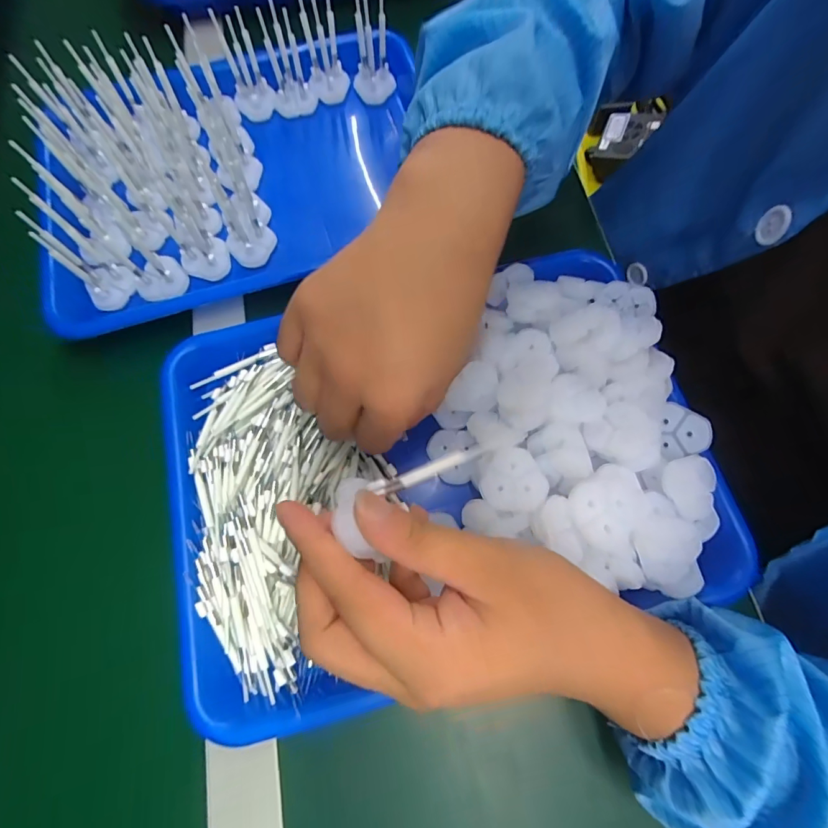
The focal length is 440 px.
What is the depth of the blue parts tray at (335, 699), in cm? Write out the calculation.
Endpoints: (181, 696), (748, 528)
True size ≈ 37.0 cm
Size in pixels = √((748 - 181)² + (696 - 528)²) = 591 px
Depth = focal length · true size / size in pixels = 440 · 37.0 / 591 = 27.5 cm
